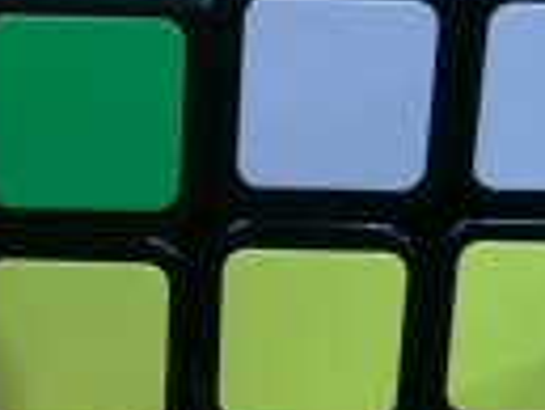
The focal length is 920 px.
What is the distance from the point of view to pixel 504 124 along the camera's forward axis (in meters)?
0.081

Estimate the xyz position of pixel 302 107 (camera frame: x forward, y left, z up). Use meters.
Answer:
(0.081, -0.002, 0.009)

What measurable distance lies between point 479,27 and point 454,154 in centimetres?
1.1

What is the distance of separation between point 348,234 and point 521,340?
0.019 m

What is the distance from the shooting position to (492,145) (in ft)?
0.269

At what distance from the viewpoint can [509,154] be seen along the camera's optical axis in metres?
0.082

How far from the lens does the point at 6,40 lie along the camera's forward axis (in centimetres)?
7.6

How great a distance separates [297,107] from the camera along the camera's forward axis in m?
0.081

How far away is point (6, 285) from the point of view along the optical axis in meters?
0.082

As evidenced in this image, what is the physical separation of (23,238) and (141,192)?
12 millimetres

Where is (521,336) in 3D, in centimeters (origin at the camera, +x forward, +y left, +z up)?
(8.6, -2.2, -1.2)

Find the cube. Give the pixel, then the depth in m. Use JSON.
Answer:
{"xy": [318, 306], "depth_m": 0.085}

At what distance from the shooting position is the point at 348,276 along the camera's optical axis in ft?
0.278

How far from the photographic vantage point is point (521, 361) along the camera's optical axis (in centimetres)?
8.7
